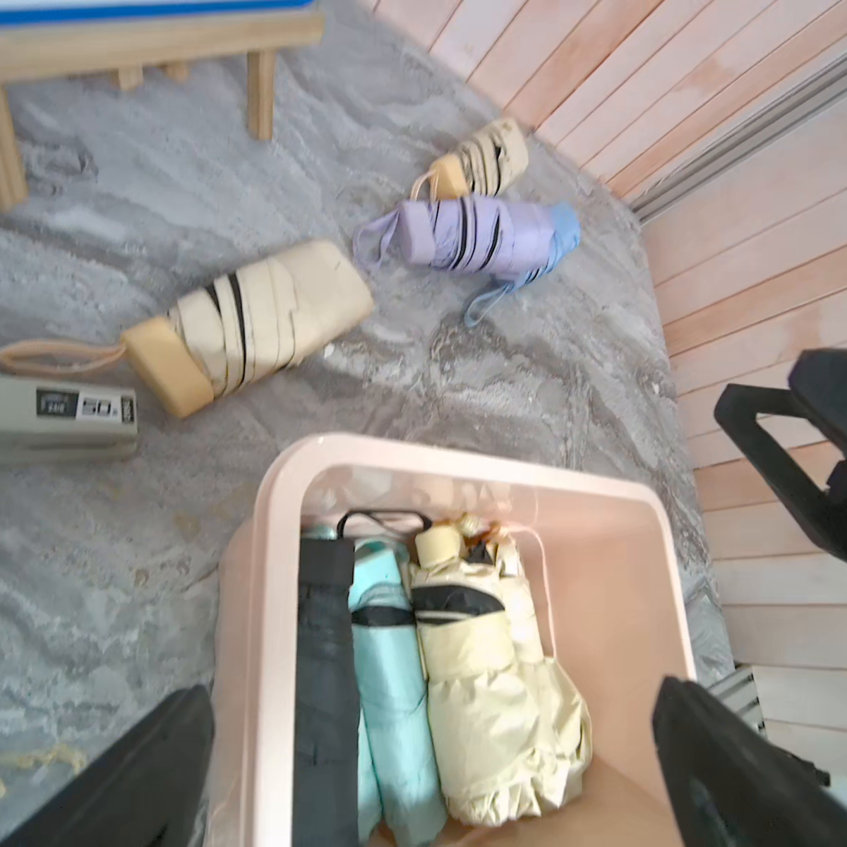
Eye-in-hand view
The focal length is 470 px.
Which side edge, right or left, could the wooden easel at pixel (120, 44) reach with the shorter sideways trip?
left
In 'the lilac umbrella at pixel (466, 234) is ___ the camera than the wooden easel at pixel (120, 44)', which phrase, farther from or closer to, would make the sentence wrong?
closer to
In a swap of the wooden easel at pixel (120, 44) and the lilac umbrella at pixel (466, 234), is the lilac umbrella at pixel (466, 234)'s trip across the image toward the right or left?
left
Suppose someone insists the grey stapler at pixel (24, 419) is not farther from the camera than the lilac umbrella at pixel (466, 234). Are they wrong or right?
right
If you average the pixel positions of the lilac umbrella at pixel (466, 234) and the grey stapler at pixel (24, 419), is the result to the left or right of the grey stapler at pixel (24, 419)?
right
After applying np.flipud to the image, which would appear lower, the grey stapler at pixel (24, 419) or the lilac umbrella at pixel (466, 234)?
the lilac umbrella
